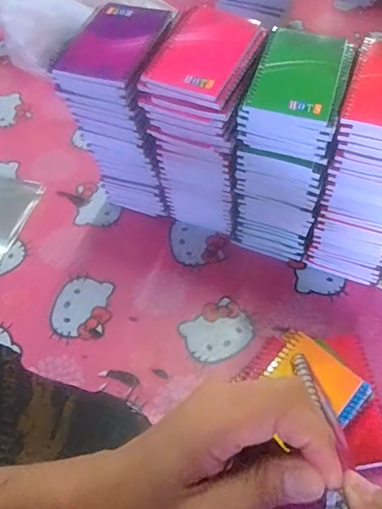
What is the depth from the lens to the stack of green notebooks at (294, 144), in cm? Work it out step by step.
Edges: (308, 33), (256, 252)
Actual span across the line of sight ≈ 26.6 cm
Span in the image = √((308 - 256)² + (252 - 33)²) = 225 px
Focal length ≈ 490 px
Distance from the camera = focal length · actual span / span in the image = 490 · 26.6 / 225 = 57.9 cm
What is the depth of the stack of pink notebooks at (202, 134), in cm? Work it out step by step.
Edges: (211, 7), (174, 218)
Actual span across the line of sight ≈ 26.5 cm
Span in the image = √((211 - 174)² + (218 - 7)²) = 214 px
Distance from the camera = focal length · actual span / span in the image = 490 · 26.5 / 214 = 60.7 cm
